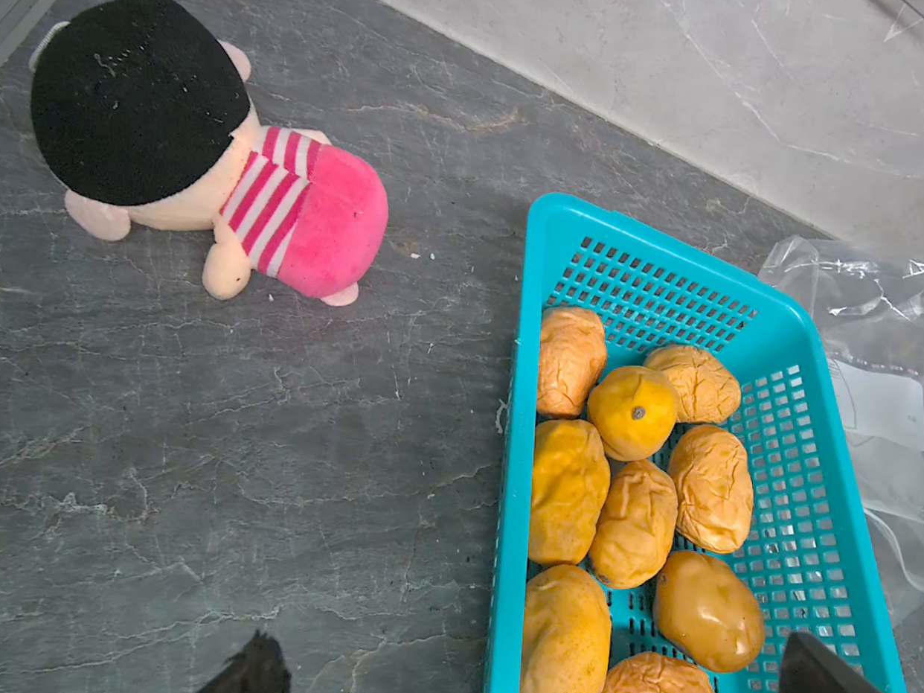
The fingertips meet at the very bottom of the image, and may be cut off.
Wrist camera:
Input: Moving forward 43 cm along where it's aimed, does the hand stay short of the pink plush doll at [210, 152]? Return a boolean.
Output: false
Input: Gripper-to-pink plush doll at [210, 152] alignment offset, please. Measure in cm.
Output: left by 18.4 cm, then up by 7.1 cm
